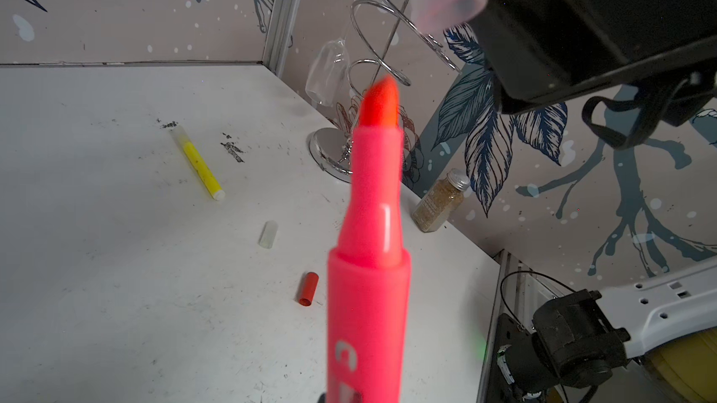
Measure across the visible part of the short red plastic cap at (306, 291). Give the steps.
Physical size ≈ 3.9 cm
Opposite edges: (303, 305), (313, 272)
Size in the image = √((313 - 303)² + (305 - 272)²) = 34 px
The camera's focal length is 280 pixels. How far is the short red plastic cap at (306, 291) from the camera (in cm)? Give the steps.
Depth = focal length · physical size / size in the image = 280 · 3.9 / 34 = 32.1 cm
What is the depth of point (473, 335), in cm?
44.0
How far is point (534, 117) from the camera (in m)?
0.523
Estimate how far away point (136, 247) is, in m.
0.292
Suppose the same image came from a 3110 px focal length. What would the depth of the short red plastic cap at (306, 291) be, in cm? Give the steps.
Depth = focal length · physical size / size in the image = 3110 · 3.9 / 34 = 356.7 cm
